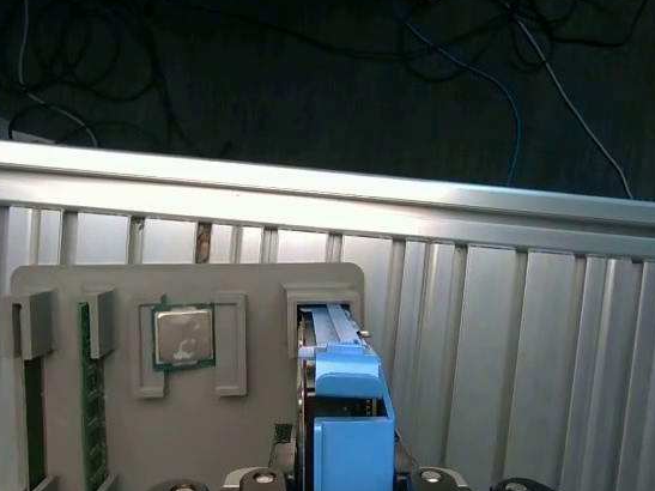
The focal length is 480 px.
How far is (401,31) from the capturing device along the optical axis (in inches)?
43.19

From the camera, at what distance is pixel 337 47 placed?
1.086 metres

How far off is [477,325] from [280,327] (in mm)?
122

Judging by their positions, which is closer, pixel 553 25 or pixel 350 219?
pixel 350 219

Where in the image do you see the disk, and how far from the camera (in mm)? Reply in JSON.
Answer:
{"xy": [349, 416], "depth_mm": 123}

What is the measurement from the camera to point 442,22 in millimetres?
1105

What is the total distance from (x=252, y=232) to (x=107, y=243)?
8.6 centimetres

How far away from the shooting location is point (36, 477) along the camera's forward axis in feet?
0.857

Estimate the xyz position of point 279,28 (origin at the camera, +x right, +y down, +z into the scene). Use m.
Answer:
(-0.108, -0.488, 1.074)

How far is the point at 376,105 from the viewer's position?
1.097 meters

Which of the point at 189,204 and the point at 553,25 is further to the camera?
the point at 553,25

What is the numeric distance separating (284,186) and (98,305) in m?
0.124

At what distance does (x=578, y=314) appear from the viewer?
302 millimetres

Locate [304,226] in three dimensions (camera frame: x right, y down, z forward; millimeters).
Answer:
(-14, -11, 287)

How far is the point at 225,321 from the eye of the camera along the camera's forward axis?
268mm

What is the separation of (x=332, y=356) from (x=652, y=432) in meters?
0.286

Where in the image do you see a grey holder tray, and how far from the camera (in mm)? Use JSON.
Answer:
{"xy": [258, 314], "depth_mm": 276}

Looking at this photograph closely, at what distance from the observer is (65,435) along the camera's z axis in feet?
0.882

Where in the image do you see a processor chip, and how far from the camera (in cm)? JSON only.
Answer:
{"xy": [182, 334], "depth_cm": 26.6}
